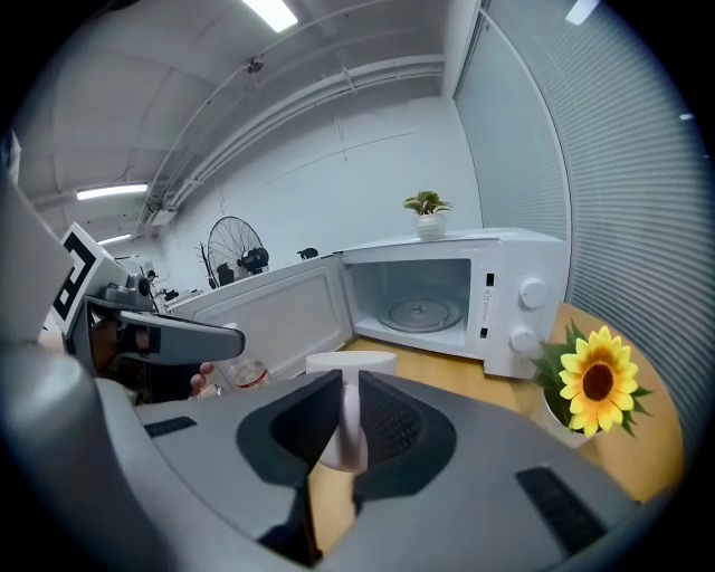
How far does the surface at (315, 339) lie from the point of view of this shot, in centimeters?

About 39.3 cm.

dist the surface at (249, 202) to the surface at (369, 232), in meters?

About 2.067 m.

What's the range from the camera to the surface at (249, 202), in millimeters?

About 2347 mm.

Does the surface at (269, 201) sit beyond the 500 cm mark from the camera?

No.

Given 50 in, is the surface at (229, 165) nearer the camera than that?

No.

